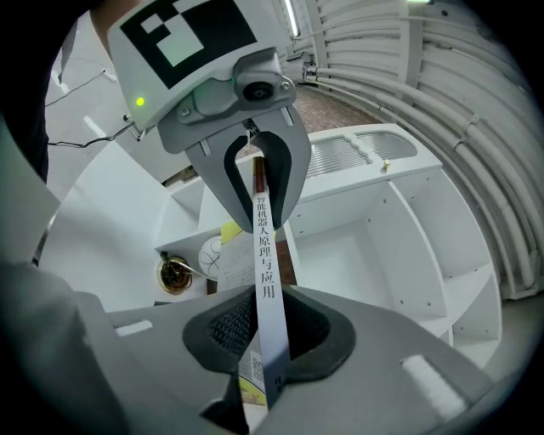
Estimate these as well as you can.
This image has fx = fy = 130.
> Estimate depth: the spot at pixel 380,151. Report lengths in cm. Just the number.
32.9
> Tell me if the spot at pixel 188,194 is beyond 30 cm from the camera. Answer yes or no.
Yes.
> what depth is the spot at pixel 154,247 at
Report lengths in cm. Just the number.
39.5
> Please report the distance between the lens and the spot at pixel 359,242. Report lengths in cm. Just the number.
44.8
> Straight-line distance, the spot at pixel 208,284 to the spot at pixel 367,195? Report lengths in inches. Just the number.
29.1
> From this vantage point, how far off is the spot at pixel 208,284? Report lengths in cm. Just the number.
54.9
